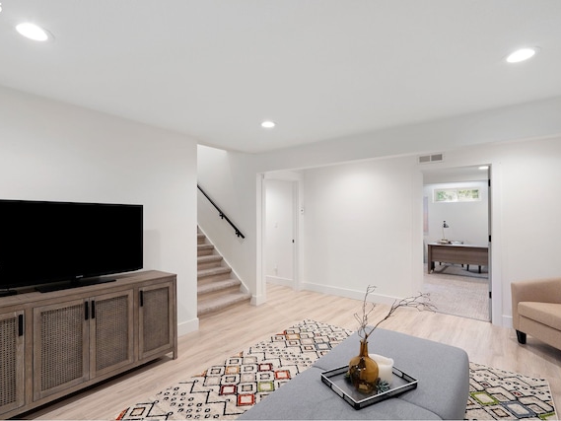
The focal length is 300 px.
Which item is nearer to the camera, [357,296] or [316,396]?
[316,396]

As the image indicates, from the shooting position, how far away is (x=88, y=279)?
274cm

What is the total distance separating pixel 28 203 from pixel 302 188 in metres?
4.31

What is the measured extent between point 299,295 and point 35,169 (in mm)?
4265

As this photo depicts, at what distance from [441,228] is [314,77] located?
779 cm

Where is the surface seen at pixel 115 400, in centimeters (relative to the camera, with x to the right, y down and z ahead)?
(-127, 147, 231)

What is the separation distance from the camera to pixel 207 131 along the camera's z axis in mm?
3641

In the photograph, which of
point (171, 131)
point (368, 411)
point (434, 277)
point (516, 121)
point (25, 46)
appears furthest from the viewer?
point (434, 277)

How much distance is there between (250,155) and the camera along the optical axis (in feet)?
16.2

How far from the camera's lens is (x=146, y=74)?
7.18 ft

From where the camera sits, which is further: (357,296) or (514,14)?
(357,296)

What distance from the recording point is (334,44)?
1851mm

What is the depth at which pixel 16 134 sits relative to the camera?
2435mm

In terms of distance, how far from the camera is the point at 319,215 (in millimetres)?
5679

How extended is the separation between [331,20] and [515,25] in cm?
99

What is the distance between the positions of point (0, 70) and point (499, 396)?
4395 mm

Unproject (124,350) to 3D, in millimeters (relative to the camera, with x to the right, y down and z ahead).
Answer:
(-1356, 1218, 2611)

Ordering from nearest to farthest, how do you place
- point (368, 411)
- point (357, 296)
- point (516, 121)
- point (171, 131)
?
point (368, 411) → point (516, 121) → point (171, 131) → point (357, 296)

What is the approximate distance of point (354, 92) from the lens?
2553 millimetres

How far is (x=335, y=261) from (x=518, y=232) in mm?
2629

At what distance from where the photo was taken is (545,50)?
6.37 feet

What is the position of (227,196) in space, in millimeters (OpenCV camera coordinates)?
(-924, -239, 5246)

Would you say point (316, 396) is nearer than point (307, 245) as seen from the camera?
Yes
